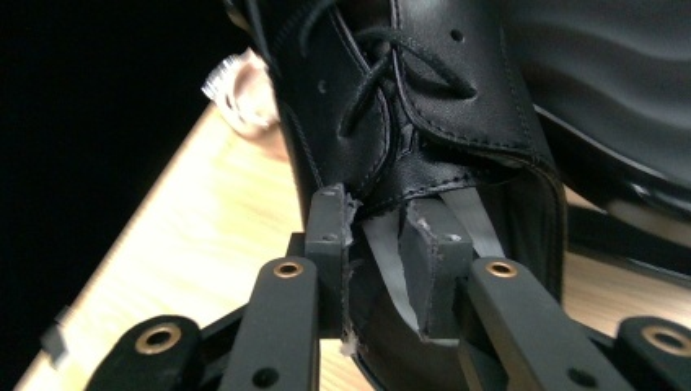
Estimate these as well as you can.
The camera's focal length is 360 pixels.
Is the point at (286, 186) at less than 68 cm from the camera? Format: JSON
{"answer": true}
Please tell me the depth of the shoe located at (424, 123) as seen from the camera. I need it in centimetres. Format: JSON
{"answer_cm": 9.4}
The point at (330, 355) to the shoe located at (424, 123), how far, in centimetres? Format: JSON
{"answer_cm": 21.1}
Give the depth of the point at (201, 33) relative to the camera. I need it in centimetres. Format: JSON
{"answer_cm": 109.5}
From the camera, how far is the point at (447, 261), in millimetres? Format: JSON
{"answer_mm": 76}
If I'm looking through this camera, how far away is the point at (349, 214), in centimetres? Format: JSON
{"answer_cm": 9.5}
